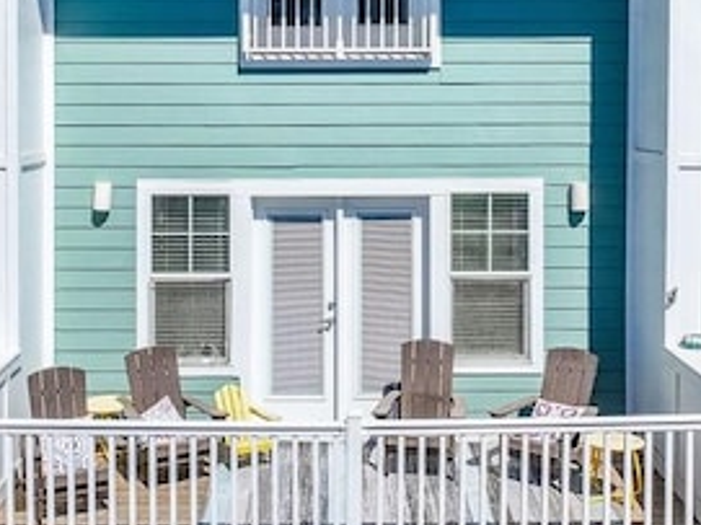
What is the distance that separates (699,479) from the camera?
8309 millimetres

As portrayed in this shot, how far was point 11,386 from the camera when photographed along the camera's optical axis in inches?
353

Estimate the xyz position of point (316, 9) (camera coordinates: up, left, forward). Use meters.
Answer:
(1.97, 0.27, 9.96)

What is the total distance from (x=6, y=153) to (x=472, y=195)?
142 inches

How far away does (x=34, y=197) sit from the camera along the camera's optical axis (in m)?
9.67

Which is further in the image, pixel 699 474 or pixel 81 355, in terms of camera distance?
pixel 81 355

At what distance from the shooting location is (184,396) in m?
9.75

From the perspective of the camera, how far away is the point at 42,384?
338 inches

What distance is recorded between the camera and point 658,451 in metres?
9.11

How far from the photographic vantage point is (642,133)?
9.88m

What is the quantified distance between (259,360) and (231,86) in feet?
7.14

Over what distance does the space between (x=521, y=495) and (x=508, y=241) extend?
2775 mm

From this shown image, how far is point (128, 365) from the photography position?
9.34 meters

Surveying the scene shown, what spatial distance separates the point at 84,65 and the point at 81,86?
162 mm

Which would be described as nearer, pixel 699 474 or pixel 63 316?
pixel 699 474

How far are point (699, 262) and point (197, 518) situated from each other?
13.8 ft

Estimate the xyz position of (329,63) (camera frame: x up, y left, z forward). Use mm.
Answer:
(1552, 165, 9976)

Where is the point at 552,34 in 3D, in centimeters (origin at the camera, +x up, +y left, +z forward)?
(178, -158, 1010)

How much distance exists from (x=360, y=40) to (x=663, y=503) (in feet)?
13.8

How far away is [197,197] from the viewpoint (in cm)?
1004

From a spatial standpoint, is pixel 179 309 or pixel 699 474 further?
pixel 179 309
